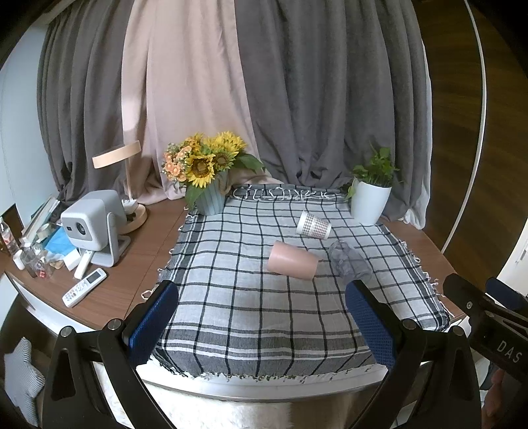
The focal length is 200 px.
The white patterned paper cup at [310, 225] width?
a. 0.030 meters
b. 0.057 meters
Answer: b
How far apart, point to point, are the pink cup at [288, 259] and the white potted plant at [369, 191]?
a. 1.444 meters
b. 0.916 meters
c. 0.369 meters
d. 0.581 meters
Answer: c
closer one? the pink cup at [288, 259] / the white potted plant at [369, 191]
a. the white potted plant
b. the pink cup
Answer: b
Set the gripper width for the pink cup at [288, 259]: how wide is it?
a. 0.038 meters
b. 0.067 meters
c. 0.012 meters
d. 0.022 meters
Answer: b
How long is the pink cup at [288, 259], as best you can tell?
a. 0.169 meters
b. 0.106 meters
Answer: b
